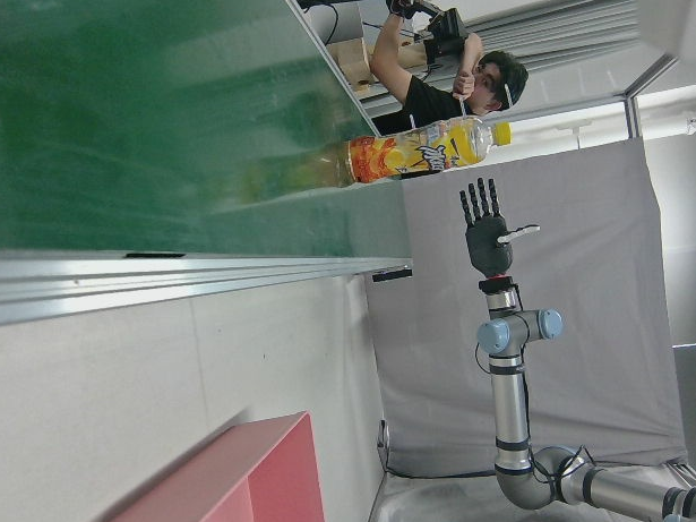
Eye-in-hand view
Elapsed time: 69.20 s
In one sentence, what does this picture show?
It shows a sideways view of a workspace with a drink bottle on a green surface, a robotic arm with a dark hand, and a person in the background.
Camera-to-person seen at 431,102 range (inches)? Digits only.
79.4
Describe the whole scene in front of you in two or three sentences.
The view is turned on its side, showing a glossy green surface with a yellow-capped drink bottle on it and a pink, open object near the bottom edge. A robotic arm with a dark, human-like hand stretches out in front of a grey curtain. A dark-haired person in a black top is in the background, holding up some dark equipment.
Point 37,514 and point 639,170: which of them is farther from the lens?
point 639,170
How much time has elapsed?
The elapsed time is 69.20 s.
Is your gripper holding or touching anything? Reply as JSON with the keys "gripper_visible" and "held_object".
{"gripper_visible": false, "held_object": null}
